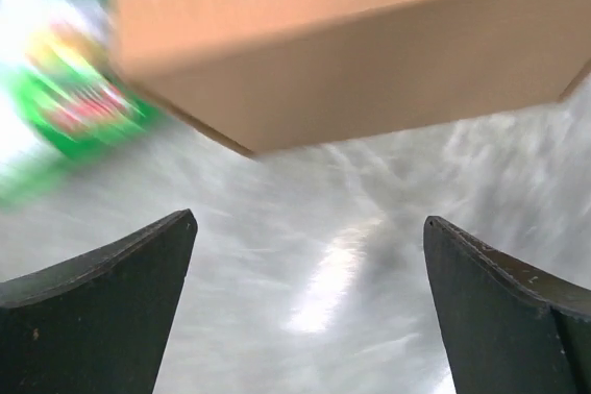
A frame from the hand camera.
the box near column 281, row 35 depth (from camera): 7.3 in
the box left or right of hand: left
